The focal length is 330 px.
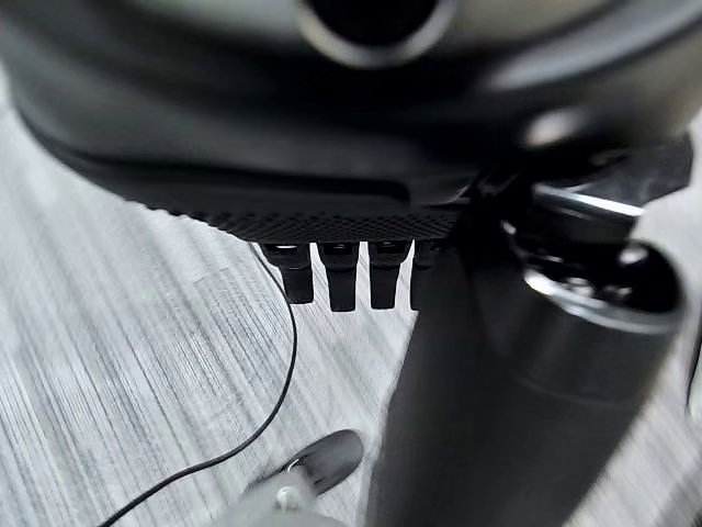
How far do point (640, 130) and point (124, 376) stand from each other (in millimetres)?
751

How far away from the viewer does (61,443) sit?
1.811 feet

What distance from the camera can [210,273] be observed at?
668 millimetres

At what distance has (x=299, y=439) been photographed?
1.894 ft

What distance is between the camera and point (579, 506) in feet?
0.27

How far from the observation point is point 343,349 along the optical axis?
2.101 feet

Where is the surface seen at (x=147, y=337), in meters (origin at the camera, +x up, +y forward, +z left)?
(-0.114, 0.620, 0.409)

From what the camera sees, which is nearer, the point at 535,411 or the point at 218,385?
the point at 535,411

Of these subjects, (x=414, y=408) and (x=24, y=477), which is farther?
(x=24, y=477)

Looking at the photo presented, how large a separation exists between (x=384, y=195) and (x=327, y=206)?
0.041 ft

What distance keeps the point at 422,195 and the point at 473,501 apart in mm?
76

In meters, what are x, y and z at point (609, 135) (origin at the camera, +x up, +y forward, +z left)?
(0.022, 0.053, -0.038)

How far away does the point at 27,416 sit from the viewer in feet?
1.84

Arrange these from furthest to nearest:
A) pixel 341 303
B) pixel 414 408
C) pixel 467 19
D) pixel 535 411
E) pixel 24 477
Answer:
pixel 24 477, pixel 341 303, pixel 414 408, pixel 535 411, pixel 467 19

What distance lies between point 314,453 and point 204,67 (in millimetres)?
620

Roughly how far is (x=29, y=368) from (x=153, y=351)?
21.5 cm

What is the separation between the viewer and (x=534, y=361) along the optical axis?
0.06m

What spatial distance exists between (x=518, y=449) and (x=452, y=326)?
0.096ft

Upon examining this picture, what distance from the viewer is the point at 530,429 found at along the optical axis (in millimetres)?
68

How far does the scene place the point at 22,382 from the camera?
0.58m

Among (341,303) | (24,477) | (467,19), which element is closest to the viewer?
(467,19)

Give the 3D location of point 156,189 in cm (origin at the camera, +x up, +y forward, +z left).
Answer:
(1.6, 6.0, 3.8)

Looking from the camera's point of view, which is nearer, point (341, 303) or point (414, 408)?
point (414, 408)
